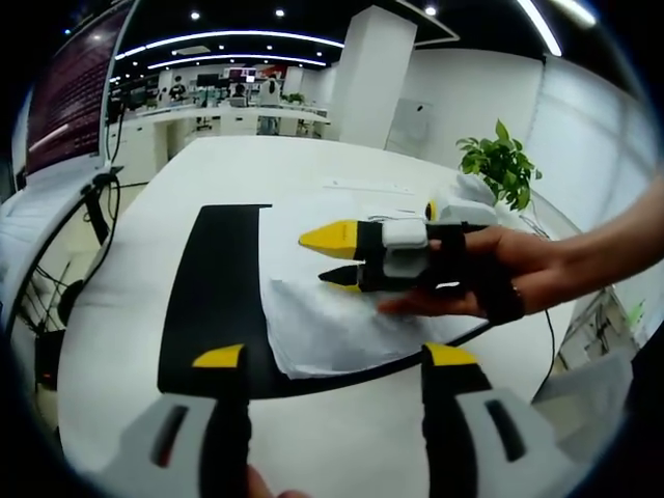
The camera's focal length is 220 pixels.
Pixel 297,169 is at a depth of 57.2 centimetres.
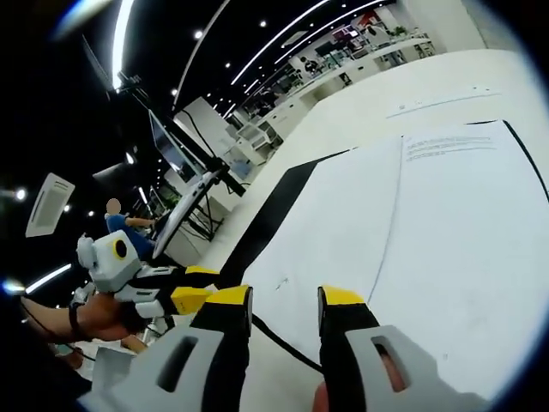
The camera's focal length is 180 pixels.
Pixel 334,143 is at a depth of 37.6 centimetres.
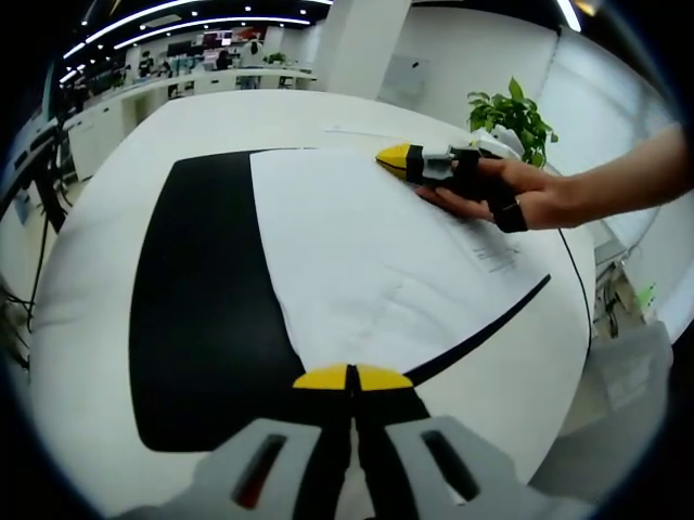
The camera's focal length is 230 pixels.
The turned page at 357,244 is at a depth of 18.9 centimetres.
